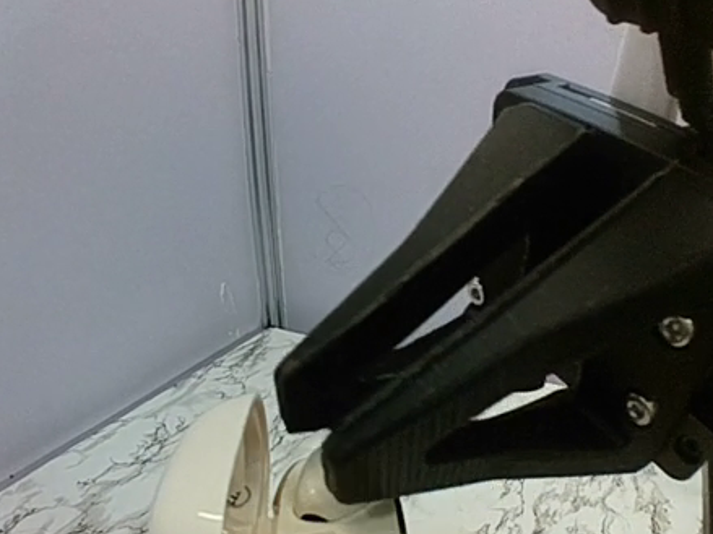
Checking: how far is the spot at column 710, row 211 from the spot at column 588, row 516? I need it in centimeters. 49.1 cm
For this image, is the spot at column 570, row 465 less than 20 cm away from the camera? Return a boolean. true
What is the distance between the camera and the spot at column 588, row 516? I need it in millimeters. 465 mm
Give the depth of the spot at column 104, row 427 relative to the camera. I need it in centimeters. 64.8 cm
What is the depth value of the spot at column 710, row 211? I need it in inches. 3.1 in
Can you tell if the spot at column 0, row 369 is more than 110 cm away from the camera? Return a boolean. false
